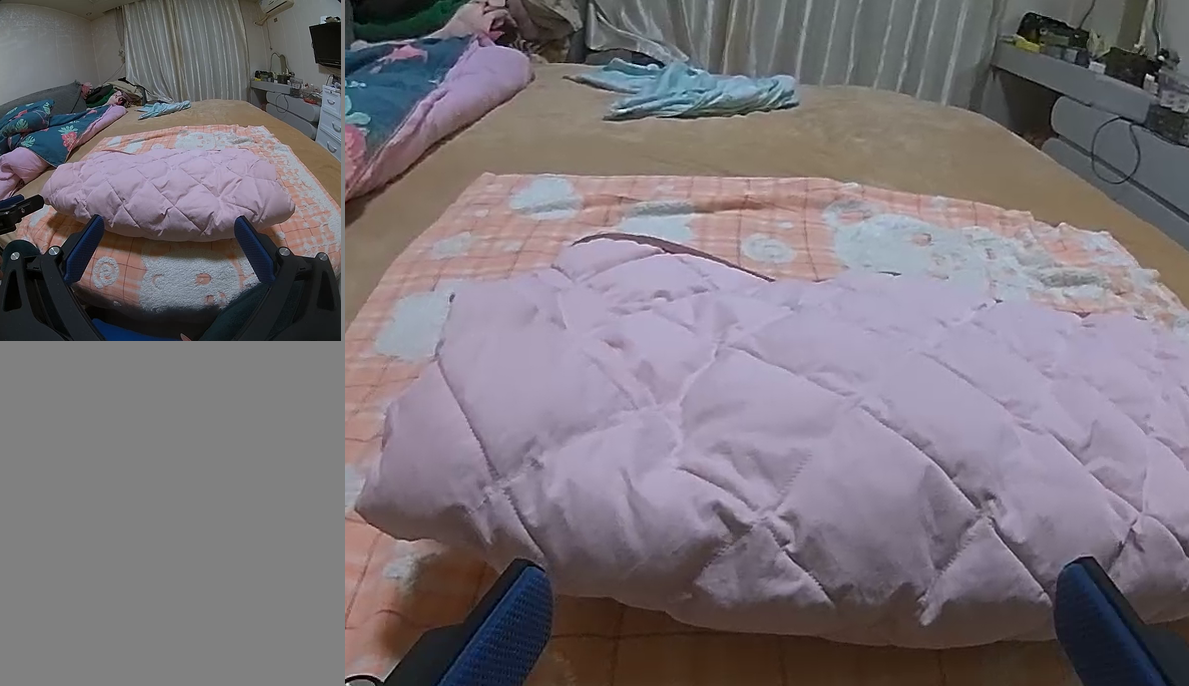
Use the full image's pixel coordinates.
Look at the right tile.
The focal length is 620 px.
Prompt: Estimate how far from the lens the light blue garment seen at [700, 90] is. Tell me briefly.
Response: 1.267 m.

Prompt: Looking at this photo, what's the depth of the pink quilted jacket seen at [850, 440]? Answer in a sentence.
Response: It's 0.257 m away.

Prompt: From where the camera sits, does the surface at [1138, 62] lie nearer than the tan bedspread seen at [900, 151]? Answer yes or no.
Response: No

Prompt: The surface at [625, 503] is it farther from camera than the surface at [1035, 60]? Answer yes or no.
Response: No

